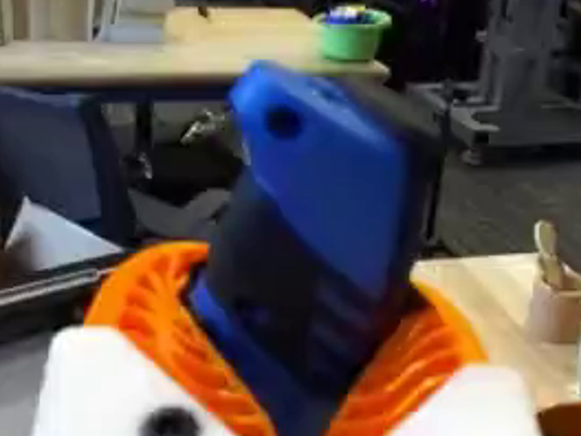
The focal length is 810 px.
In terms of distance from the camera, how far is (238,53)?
2364mm

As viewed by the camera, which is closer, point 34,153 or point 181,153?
point 34,153

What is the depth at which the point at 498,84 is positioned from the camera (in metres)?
4.067

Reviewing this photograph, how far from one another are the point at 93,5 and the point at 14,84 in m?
0.436

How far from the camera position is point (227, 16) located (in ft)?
9.327

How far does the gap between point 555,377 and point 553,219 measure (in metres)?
2.846

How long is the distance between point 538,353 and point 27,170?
1007 mm

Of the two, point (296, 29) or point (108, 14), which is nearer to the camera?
point (108, 14)

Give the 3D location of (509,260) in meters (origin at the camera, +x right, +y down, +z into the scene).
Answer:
(0.274, 0.054, 1.009)

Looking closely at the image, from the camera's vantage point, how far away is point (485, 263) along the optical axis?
99.8 cm

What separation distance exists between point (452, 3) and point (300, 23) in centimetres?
171.4

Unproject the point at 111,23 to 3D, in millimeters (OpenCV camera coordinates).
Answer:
(-536, -583, 2403)

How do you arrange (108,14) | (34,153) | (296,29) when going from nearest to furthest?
1. (34,153)
2. (108,14)
3. (296,29)

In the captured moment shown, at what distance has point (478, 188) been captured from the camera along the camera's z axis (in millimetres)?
3758

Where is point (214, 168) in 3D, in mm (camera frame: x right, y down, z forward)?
(-257, -168, 2728)

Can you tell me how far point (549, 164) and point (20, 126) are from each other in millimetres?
3284

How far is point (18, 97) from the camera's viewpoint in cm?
136.8

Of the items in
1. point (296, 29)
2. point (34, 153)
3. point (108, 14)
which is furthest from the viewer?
point (296, 29)

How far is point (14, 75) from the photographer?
207.6cm

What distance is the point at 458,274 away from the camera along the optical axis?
962 millimetres

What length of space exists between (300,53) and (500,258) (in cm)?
152.4

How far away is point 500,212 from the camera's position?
352.4 cm
